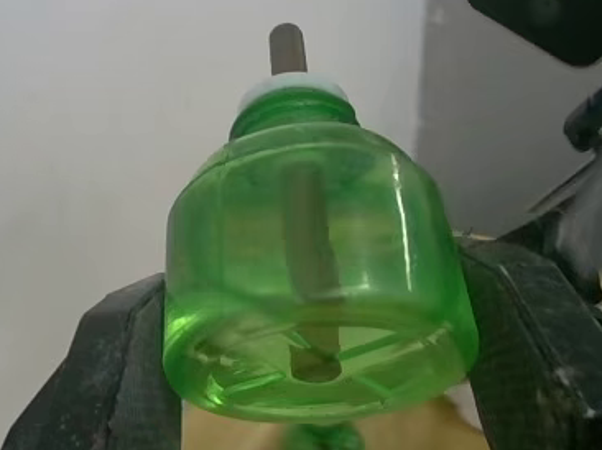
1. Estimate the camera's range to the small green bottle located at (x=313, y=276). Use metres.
0.08m
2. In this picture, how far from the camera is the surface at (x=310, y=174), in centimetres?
9cm
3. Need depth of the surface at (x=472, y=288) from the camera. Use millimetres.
94mm
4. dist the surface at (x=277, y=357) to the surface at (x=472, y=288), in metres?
0.03m
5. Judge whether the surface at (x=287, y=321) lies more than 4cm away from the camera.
Yes
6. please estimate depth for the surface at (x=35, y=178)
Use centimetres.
26cm
